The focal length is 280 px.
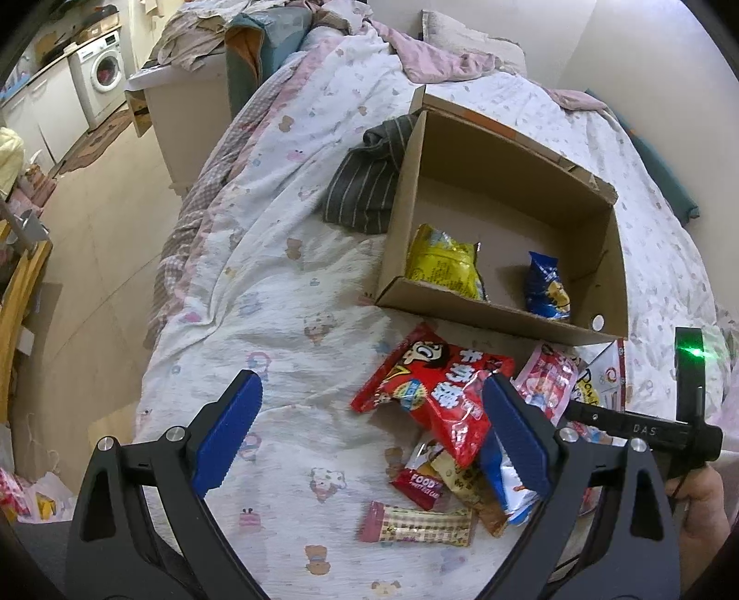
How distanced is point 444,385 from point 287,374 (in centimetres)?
12.8

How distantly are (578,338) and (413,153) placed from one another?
0.25 m

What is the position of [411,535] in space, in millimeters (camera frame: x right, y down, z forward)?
(32, 187, 163)

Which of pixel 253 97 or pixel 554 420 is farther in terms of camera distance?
pixel 253 97

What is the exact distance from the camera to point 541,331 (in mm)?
243

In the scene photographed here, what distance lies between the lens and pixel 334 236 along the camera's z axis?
1.010 ft

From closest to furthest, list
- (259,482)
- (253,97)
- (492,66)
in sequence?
(259,482) < (253,97) < (492,66)

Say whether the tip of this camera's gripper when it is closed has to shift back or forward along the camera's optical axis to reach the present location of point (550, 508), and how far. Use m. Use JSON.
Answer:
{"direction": "back", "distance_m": 0.091}

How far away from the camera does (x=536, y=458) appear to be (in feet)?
0.20

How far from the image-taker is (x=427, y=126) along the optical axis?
24.9 centimetres

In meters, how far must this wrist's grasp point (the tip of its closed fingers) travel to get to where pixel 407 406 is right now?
0.07

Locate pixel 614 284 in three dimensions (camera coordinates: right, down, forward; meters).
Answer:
(0.295, -0.014, 0.253)

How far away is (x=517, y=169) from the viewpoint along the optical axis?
27.4cm

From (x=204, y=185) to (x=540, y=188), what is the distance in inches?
17.67

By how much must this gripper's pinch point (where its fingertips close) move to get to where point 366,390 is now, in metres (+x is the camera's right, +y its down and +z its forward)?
(-0.004, 0.040, 0.088)

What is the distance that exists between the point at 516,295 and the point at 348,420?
237mm

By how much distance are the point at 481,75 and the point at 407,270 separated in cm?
85.4

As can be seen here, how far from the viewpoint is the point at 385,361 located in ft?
0.79

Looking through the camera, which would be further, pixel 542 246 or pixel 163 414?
pixel 542 246

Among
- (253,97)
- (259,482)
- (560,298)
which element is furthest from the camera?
(253,97)

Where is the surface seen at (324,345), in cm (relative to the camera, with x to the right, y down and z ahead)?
(-4.0, 4.1, 23.9)

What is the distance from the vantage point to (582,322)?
0.980 ft

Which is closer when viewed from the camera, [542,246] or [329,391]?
[329,391]

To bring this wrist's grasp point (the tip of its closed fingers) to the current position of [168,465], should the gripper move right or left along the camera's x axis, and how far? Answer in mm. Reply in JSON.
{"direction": "left", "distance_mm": 52}

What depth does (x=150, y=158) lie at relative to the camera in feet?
3.21

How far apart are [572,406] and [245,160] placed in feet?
1.48

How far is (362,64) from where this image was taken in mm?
466
